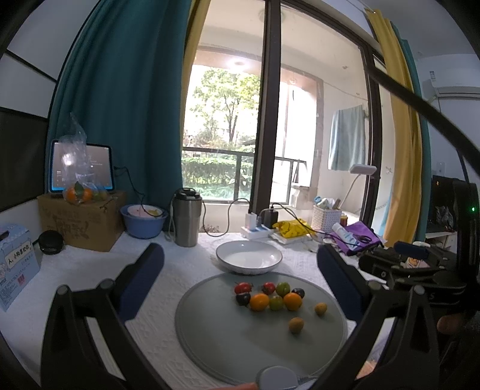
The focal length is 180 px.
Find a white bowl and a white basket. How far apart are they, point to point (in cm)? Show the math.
White bowl: at (247, 257), depth ~ 49.5 cm
White basket: at (324, 220), depth ~ 65.6 cm
Difference across the image ~ 31.7 cm
Depth difference = 65.6 - 49.5 = 16.1 cm
Distance = sqrt(difference across the image**2 + depth difference**2) = sqrt(31.7**2 + 16.1**2) = 35.6 cm
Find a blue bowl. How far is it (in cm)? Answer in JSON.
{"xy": [140, 228], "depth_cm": 49.4}
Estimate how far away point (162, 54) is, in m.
0.448
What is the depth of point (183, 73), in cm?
47.9
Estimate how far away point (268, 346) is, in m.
0.203
